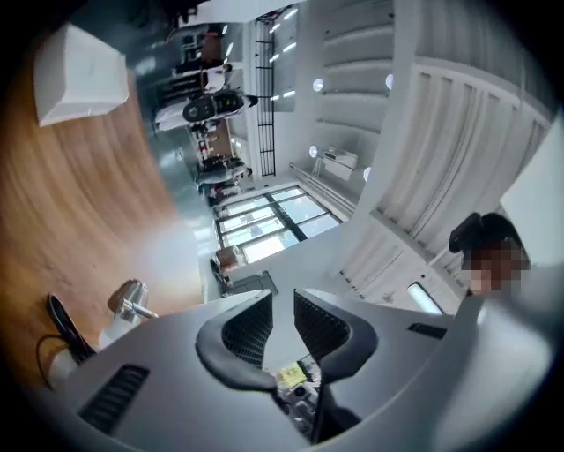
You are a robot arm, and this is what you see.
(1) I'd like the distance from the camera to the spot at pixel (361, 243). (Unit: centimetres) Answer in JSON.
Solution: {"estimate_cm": 216.8}
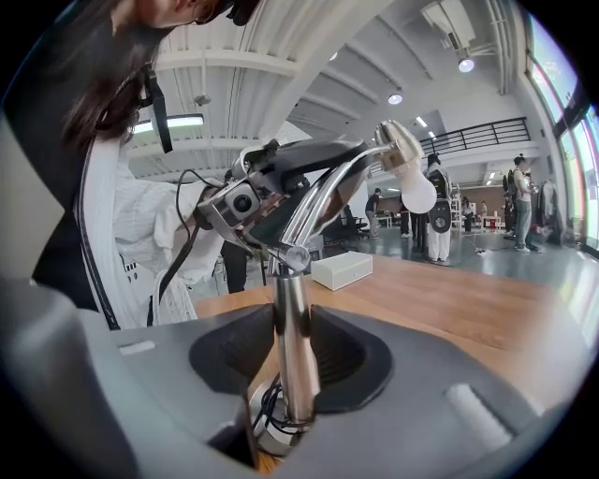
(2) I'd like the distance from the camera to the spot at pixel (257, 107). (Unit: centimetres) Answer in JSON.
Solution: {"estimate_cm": 178.5}
